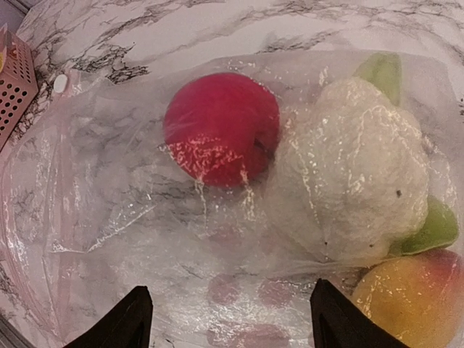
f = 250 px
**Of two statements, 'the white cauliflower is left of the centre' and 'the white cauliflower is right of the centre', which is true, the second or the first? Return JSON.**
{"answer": "the second"}

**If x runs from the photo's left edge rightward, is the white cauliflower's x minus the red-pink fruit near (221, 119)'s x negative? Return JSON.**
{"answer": "no"}

